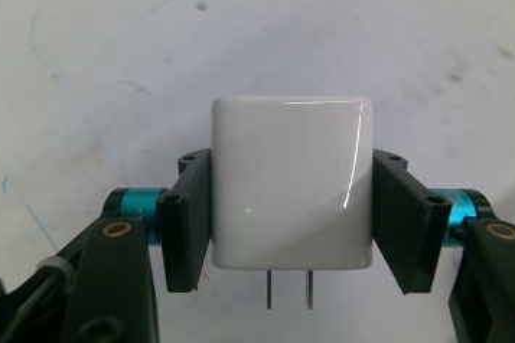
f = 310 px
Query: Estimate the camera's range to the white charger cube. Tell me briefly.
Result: The white charger cube sits about 93 mm away.
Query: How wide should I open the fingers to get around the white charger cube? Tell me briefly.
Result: roughly 48 mm
